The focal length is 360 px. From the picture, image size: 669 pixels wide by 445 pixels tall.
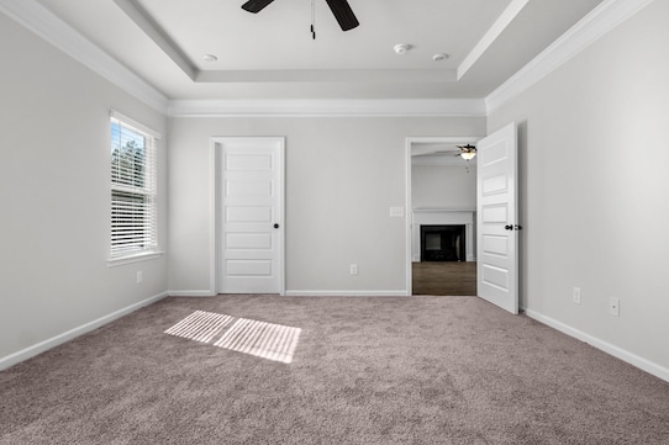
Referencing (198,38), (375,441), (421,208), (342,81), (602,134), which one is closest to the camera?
(375,441)

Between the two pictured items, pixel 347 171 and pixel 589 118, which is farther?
pixel 347 171

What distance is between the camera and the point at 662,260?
2.23 m

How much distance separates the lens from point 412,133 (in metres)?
4.63

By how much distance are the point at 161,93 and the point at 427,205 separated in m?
6.45

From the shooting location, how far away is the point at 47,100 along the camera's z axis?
2650 mm

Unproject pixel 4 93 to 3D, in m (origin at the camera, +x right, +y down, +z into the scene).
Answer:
(-2.16, -0.85, 2.29)

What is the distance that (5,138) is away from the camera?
7.56 ft

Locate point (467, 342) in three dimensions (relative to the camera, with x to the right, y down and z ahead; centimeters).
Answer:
(105, 95, 284)

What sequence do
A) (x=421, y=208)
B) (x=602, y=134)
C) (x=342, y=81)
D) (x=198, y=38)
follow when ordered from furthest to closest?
(x=421, y=208)
(x=342, y=81)
(x=198, y=38)
(x=602, y=134)

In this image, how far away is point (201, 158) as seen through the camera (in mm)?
4570

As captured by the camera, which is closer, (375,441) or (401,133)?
(375,441)

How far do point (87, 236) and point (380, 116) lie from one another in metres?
3.48

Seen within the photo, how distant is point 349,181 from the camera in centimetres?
460

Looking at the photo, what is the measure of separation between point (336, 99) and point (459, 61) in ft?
4.83

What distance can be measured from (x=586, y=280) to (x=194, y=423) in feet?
9.72

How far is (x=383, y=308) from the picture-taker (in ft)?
13.0

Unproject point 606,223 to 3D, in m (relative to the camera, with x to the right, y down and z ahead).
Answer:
(2.00, 0.01, 2.67)

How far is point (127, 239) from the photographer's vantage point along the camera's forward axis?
3797 millimetres

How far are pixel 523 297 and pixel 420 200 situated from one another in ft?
17.4

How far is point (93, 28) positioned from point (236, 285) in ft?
10.1

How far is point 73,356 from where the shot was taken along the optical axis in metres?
2.49

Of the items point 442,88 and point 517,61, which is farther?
point 442,88
